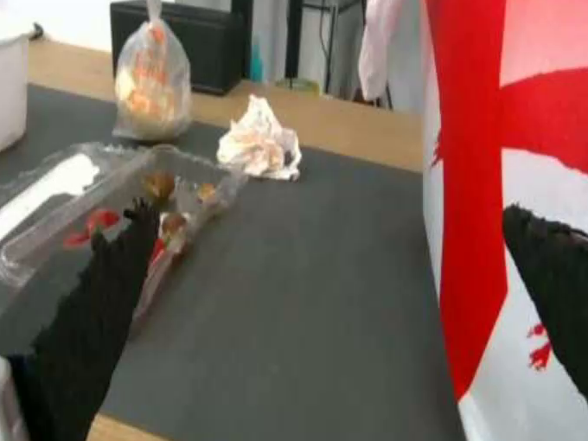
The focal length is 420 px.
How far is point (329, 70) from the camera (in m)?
2.079
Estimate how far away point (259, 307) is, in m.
0.314
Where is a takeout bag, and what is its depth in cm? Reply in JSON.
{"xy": [575, 80], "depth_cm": 16.2}
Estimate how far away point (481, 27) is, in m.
0.196
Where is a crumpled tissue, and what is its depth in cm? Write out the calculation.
Position in the image: (261, 142)
Opposite edges: (229, 127), (300, 152)
Apparent size = sqrt((300 - 229)^2 + (152 - 127)^2) = 75 px
True size: about 8.6 cm
Depth = focal length * true size / apparent size = 420 * 8.6 / 75 = 48.2 cm
